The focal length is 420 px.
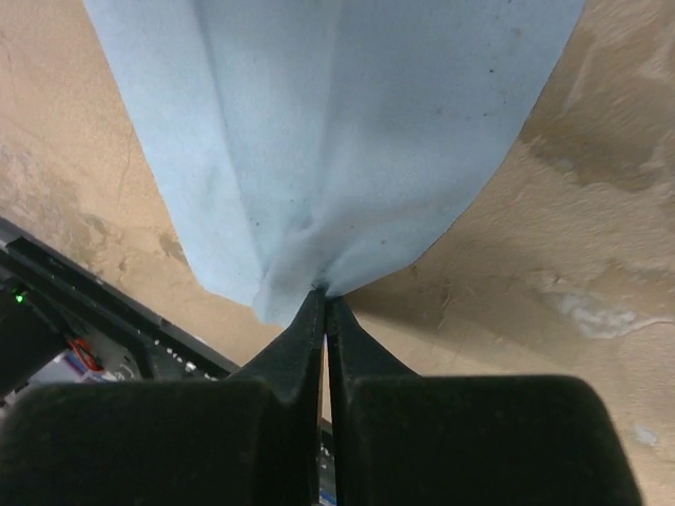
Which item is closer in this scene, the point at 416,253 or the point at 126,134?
the point at 416,253

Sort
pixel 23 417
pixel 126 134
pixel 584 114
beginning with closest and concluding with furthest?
1. pixel 23 417
2. pixel 584 114
3. pixel 126 134

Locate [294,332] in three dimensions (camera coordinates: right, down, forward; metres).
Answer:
(-0.012, 0.018, 0.102)

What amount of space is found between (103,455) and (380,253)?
10.0cm

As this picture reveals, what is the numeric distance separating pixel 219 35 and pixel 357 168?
49mm

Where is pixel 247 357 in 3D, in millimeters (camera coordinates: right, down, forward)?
(-51, 52, 216)

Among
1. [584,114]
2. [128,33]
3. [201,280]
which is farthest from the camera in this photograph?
[201,280]

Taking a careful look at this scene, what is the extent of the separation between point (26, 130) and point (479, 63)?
202 mm

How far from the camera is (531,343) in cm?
11.8

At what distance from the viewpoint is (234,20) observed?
0.101 m

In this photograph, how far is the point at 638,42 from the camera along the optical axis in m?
0.068

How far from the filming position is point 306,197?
12.5 cm

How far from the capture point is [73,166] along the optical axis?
0.185 m

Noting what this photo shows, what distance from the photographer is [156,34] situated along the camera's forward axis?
116mm

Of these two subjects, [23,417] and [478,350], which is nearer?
[23,417]

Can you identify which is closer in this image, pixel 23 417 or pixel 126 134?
pixel 23 417

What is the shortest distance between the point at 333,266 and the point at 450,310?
0.128 feet

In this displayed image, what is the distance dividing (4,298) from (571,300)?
0.351 metres

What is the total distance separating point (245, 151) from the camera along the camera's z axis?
12.6 centimetres

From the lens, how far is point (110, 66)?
0.440 feet

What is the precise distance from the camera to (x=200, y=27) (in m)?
0.108

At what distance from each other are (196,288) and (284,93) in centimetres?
12.0

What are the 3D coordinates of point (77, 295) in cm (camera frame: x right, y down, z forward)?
(-18.4, 2.6, 28.2)
